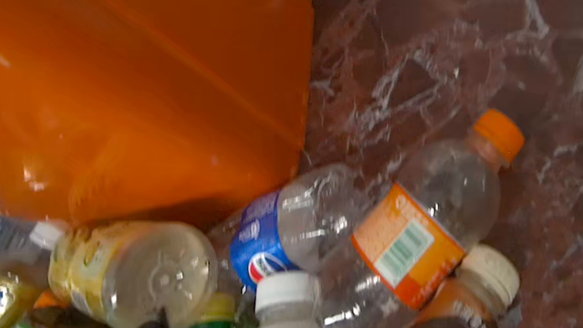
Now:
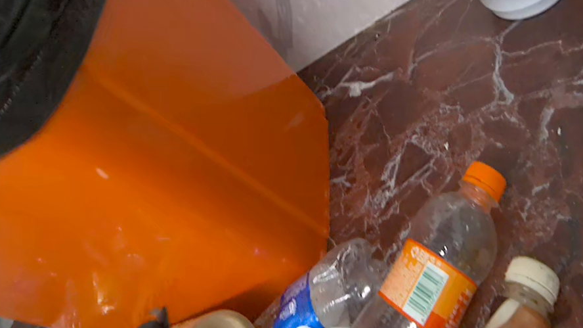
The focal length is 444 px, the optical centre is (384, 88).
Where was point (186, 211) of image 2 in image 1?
[129, 115]
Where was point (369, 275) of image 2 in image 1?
[348, 209]
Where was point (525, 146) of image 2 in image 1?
[554, 94]
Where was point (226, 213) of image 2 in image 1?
[183, 119]
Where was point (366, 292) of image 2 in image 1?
[341, 227]
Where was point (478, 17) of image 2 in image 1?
out of view
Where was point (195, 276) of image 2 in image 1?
[141, 179]
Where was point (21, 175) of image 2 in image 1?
out of view
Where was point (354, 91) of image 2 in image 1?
out of view
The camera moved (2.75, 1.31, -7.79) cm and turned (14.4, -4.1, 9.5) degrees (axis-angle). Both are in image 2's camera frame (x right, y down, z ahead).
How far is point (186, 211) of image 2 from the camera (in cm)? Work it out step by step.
Same point in image 1: (129, 115)
Lens distortion: small, but non-square pixels can throw off triangulation
Depth ~ 31.4 cm
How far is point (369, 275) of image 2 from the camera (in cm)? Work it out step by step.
Same point in image 1: (348, 209)
Lens distortion: small, but non-square pixels can throw off triangulation
Depth ~ 34.3 cm
